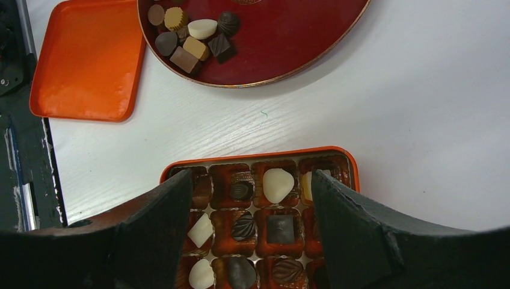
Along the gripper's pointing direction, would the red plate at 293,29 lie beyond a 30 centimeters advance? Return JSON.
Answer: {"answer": false}
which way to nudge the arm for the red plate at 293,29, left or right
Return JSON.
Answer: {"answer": "right"}
